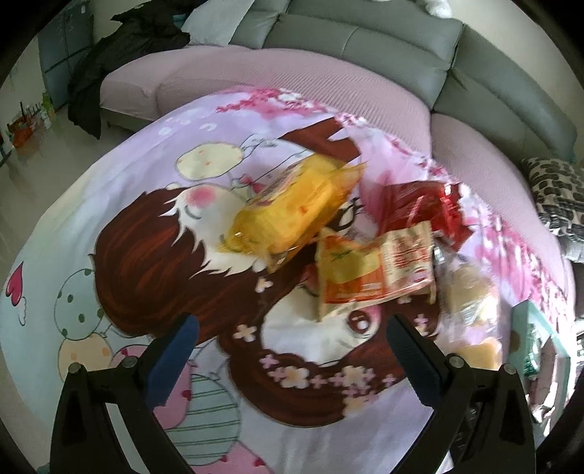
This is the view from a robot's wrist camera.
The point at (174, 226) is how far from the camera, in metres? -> 0.163 metres
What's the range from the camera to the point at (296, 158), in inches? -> 8.5 inches
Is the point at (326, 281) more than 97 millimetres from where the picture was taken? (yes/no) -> Yes
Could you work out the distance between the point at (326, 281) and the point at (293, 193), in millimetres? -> 62 millimetres
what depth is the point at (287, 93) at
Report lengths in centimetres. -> 32.0 centimetres
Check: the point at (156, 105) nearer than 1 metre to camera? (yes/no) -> Yes
